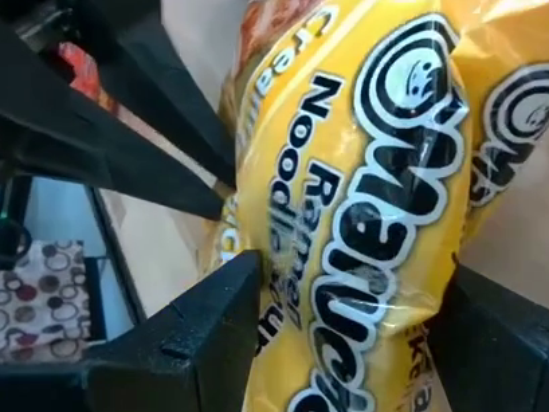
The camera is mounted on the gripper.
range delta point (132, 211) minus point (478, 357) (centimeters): 21
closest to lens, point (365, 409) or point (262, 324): point (365, 409)
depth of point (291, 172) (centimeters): 9
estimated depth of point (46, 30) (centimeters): 14
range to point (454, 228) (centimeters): 7
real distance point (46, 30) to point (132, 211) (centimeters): 16
